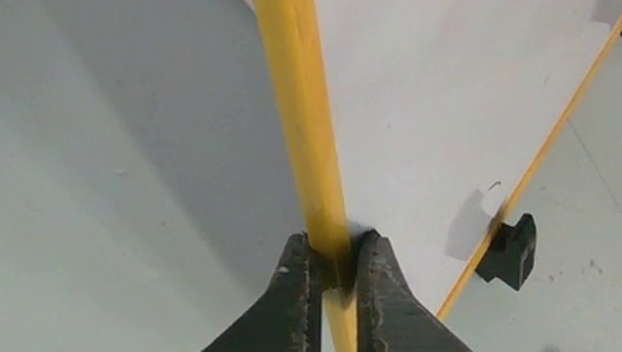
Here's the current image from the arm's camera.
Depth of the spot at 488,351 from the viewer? 10.5 in
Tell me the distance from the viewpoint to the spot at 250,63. 9.7 in
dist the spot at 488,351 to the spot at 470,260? 2.1 in
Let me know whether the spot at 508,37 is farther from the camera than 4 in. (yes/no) yes
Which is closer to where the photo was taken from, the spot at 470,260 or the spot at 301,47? the spot at 301,47
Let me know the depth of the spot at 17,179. 8.2 in
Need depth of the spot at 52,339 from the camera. 8.0 in
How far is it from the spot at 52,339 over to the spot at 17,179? 1.8 in
